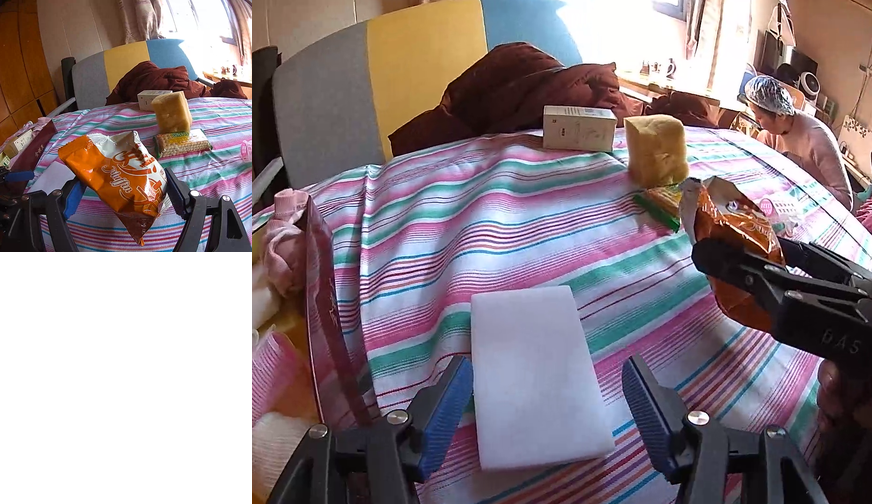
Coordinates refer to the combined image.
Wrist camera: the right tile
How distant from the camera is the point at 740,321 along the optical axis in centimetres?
16.2

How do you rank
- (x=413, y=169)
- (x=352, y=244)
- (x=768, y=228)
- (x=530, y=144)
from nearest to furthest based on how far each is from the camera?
(x=768, y=228), (x=352, y=244), (x=413, y=169), (x=530, y=144)

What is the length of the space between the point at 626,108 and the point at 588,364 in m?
0.483

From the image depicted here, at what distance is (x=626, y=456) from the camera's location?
11.4cm

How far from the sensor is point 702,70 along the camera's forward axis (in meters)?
1.274

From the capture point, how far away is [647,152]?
0.273m

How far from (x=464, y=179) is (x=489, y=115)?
0.182m

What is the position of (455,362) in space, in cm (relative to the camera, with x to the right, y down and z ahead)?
(-4.2, 4.3, 10.2)

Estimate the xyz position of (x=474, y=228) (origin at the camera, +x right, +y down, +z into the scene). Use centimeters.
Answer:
(-6.7, -1.9, 21.6)

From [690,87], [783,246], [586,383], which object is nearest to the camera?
[586,383]

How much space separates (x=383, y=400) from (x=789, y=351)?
0.275 m

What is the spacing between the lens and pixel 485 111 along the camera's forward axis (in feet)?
1.387

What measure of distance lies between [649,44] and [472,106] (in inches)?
46.46

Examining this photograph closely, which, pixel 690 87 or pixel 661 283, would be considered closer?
pixel 661 283

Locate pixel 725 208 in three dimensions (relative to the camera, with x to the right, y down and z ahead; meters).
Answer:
(0.099, -0.029, 0.155)

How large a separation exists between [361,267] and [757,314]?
11.47 inches

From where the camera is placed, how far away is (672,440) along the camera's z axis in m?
0.063

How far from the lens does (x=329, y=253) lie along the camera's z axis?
0.623 feet

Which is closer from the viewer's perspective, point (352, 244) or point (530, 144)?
point (352, 244)

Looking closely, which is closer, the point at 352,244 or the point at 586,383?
the point at 586,383

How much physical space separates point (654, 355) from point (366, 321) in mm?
185

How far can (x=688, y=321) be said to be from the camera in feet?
0.596

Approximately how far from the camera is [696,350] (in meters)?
0.163
